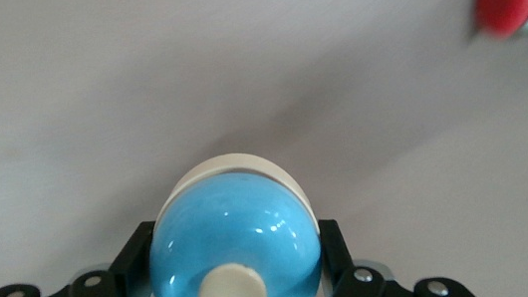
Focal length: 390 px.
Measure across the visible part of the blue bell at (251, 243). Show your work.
Physical size ≈ 5.7 cm
Edge pixels: (151, 243), (320, 243)
Size in pixels = 320 - 151 = 169 px
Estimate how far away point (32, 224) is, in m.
0.23
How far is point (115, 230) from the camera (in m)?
0.23
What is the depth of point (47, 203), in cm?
23.1
